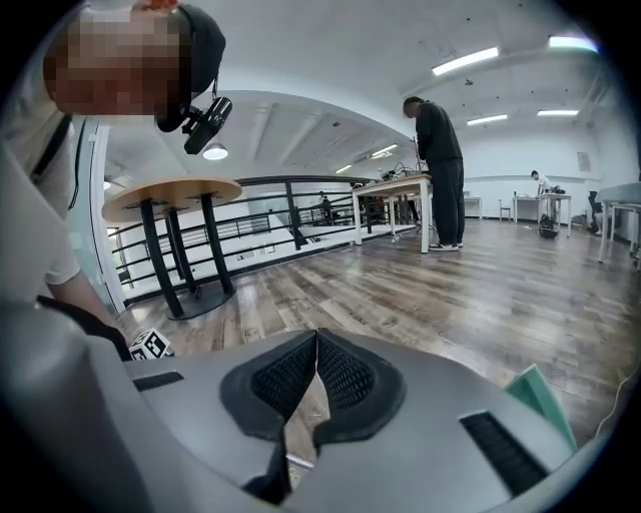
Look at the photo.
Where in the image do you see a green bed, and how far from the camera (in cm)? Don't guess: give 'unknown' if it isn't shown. unknown
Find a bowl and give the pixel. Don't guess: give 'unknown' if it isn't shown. unknown
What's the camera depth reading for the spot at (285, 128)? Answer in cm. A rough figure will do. 418 centimeters.
